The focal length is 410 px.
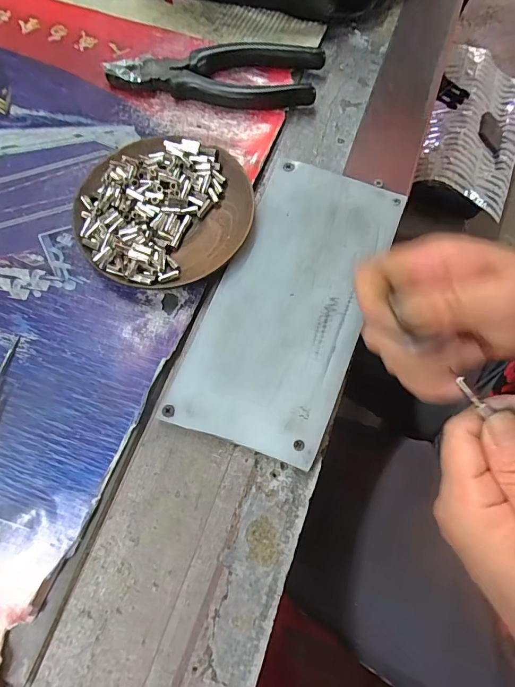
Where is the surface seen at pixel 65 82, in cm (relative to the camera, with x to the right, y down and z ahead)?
(-15.2, -20.6, 32.5)

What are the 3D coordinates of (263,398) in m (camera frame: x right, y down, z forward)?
(0.003, 0.032, 0.241)

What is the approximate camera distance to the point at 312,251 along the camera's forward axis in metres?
0.275

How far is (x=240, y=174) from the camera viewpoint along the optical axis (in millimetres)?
281

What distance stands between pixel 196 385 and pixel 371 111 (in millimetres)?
253

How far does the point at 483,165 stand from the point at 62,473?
1.106 metres

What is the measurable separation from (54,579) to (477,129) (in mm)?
1183

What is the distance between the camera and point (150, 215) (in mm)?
268

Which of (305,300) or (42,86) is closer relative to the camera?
(305,300)

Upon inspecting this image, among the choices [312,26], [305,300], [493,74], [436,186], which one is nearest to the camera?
[305,300]

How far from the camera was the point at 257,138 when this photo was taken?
1.012 feet

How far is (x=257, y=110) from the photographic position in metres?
0.318

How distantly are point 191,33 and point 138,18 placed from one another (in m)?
0.050

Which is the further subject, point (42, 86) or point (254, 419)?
point (42, 86)

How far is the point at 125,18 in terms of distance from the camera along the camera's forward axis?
0.351m

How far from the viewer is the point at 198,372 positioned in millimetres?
247

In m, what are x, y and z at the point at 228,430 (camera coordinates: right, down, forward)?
(-0.017, 0.050, 0.236)

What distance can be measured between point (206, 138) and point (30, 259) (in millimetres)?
154

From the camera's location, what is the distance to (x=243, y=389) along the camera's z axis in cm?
24.2

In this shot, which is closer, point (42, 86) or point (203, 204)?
point (203, 204)

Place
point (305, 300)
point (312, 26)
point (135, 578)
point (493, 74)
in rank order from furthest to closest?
point (493, 74) > point (312, 26) > point (305, 300) > point (135, 578)

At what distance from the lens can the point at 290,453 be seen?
0.763ft

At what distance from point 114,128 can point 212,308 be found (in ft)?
0.562
